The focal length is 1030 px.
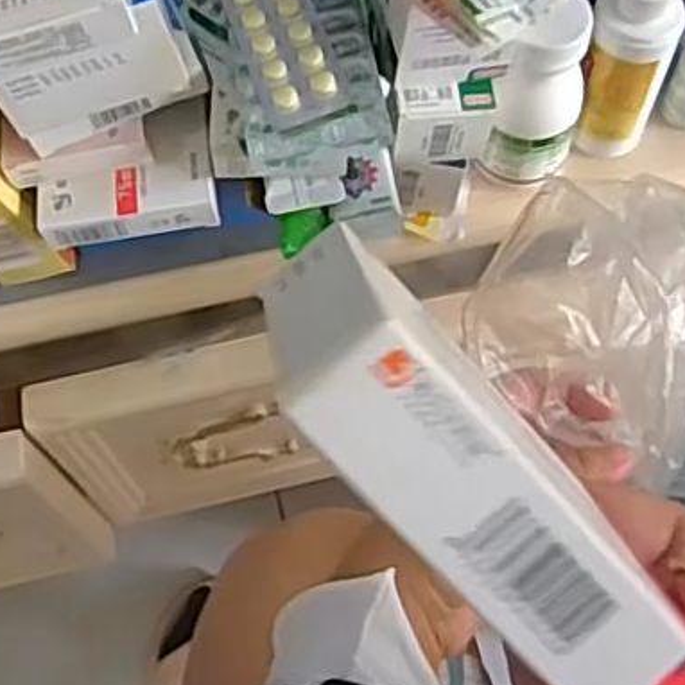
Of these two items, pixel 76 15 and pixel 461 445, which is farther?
pixel 76 15

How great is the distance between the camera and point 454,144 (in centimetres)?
44.4

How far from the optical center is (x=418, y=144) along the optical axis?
441mm

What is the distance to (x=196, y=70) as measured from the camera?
407mm

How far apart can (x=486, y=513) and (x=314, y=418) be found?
0.098 feet

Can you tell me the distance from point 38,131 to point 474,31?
18.8 cm

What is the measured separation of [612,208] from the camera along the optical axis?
406mm

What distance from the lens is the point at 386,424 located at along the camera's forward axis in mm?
150

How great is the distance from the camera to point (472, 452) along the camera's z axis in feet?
0.501

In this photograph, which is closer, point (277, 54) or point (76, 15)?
point (76, 15)

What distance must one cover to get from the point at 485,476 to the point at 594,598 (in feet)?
0.090

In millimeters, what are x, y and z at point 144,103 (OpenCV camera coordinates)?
(-83, -100, 418)

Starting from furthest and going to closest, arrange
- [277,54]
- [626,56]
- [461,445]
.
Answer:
[626,56]
[277,54]
[461,445]

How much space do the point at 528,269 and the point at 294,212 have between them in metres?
0.102

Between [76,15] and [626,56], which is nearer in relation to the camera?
[76,15]

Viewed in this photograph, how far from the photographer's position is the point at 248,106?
403 millimetres

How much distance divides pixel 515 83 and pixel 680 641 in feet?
1.040

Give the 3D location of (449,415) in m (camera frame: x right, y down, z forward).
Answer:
(0.015, 0.010, 0.150)

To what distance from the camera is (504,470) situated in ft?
0.507

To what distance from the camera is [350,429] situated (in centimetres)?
14.9

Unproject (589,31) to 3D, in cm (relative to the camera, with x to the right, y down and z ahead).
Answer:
(10.7, -13.5, 42.8)

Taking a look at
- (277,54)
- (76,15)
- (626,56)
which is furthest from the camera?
(626,56)

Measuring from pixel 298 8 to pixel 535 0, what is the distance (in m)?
0.113
